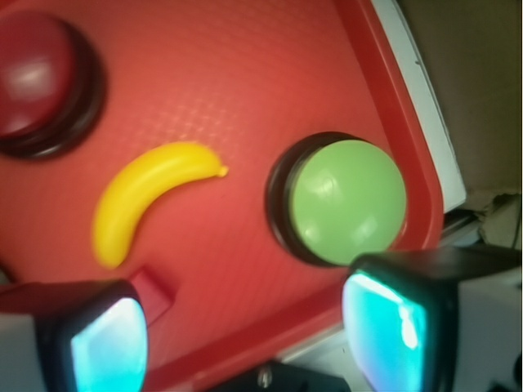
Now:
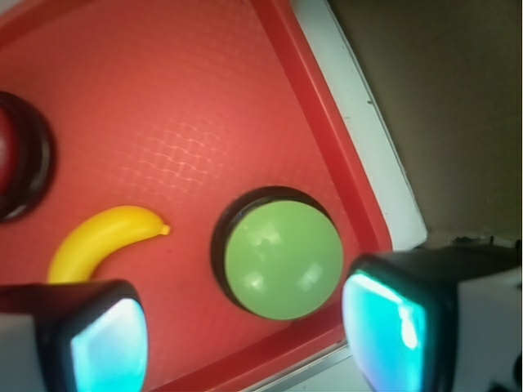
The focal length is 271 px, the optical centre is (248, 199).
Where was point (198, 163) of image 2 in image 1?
[256, 105]
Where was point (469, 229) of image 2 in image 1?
[512, 186]
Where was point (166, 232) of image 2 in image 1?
[223, 173]
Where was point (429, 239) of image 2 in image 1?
[468, 200]
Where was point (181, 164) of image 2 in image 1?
[239, 106]
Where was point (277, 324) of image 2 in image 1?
[327, 278]
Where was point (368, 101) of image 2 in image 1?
[416, 62]
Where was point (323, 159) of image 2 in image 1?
[376, 112]
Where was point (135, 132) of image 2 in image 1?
[193, 69]
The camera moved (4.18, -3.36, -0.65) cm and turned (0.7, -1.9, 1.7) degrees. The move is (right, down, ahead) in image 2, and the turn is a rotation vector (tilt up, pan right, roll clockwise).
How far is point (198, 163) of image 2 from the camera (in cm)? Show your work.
Same point in image 1: (256, 105)
Lens distortion: small
With the camera's turn undone = (256, 105) rotated by (-0.7, 1.9, -1.7) degrees = (262, 108)
Parallax in x = 262 - 198 = 64 px
Pixels from centre = 262 - 248 = 14 px
Depth = (focal length * move right - pixels from centre * move ahead) / parallax = (271 * 4.18 - 14 * (-0.65)) / 64 = (1132.78 - (-9.1)) / 64 = 1141.88 / 64 = 17.8 cm
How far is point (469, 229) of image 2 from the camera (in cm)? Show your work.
Same point in image 1: (512, 186)
Lens distortion: too large to triangulate
Estimated depth: about 17.2 cm
